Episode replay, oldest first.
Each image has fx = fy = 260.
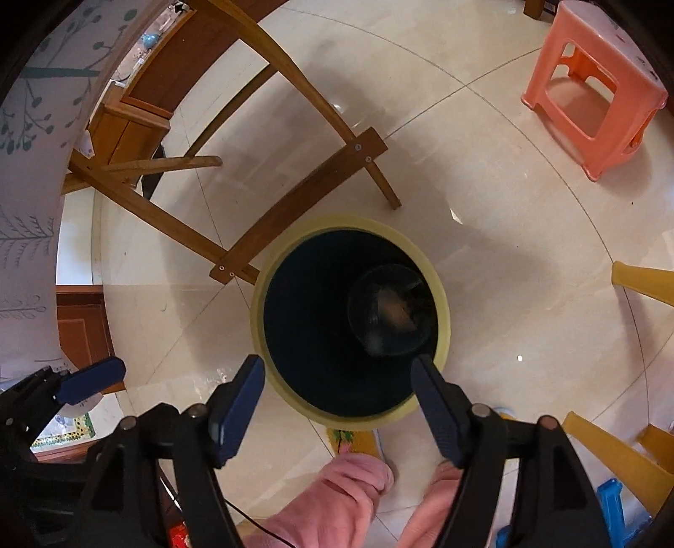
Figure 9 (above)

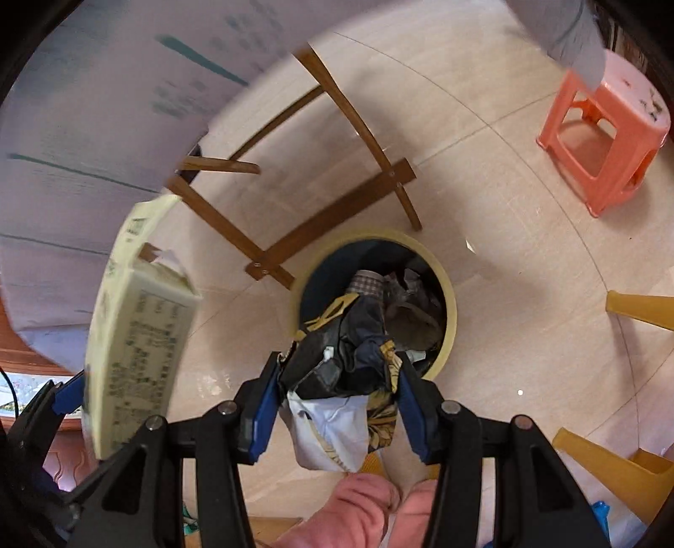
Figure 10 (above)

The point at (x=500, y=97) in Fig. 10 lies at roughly 48 cm from the camera.
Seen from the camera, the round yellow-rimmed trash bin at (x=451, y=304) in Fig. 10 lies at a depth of 29 cm.
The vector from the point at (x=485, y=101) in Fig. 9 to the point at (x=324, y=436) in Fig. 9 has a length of 90 cm.
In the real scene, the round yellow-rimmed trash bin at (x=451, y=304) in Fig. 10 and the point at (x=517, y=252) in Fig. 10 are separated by 32 cm, point to point.
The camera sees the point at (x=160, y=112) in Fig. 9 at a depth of 90 cm.
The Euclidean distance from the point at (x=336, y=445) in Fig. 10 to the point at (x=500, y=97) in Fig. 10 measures 88 cm.
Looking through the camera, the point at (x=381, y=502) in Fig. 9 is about 49 cm away.
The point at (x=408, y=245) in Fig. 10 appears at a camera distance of 33 cm.
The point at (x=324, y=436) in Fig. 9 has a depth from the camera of 57 cm.
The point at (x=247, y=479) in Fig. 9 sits 70 cm from the camera.
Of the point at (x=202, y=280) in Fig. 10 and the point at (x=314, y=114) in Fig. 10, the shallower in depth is the point at (x=314, y=114) in Fig. 10.
